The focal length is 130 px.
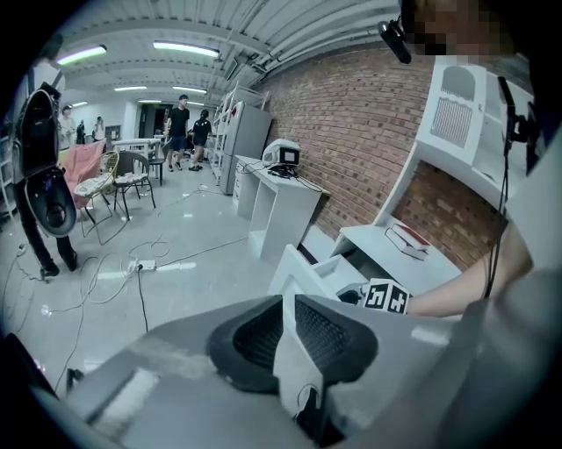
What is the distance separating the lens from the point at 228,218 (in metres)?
1.590

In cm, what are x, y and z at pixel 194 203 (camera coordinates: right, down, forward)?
(-123.3, -32.8, 161.2)

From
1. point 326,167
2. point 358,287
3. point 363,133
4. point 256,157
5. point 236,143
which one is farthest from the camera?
point 256,157

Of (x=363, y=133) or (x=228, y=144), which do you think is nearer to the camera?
(x=363, y=133)

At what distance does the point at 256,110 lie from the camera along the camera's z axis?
154.2 centimetres

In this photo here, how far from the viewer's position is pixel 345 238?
512 mm

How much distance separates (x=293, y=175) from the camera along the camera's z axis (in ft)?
3.995

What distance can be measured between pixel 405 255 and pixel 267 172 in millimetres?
1043

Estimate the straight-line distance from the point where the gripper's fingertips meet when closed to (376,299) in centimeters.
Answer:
22.4

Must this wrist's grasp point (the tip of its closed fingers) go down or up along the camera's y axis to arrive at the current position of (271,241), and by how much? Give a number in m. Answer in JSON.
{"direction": "down", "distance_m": 0.071}

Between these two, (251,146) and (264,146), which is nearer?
(251,146)

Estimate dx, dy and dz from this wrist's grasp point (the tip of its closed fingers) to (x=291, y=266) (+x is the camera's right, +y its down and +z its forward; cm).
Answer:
(0.8, 3.5, 18.5)

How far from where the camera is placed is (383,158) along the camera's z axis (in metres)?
0.775

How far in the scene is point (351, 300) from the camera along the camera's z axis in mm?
311

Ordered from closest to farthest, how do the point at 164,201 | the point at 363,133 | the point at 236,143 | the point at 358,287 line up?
the point at 358,287 < the point at 363,133 < the point at 164,201 < the point at 236,143

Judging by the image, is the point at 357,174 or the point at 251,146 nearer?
the point at 357,174

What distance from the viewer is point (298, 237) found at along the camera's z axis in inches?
52.71

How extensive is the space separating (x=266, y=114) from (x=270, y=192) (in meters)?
1.487

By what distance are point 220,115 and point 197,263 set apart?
3.388 m

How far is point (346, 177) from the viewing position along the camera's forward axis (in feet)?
3.416

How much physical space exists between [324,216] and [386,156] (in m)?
0.741

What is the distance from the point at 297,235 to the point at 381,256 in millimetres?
950

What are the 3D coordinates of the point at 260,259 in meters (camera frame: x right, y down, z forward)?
(-0.221, 0.296, 1.209)

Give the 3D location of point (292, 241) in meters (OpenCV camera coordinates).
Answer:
(0.089, 0.142, 1.334)

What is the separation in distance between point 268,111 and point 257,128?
0.575 meters

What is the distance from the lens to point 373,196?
0.882 metres

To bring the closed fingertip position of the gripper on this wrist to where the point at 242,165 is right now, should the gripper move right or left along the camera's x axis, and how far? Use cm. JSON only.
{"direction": "left", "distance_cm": 47.7}
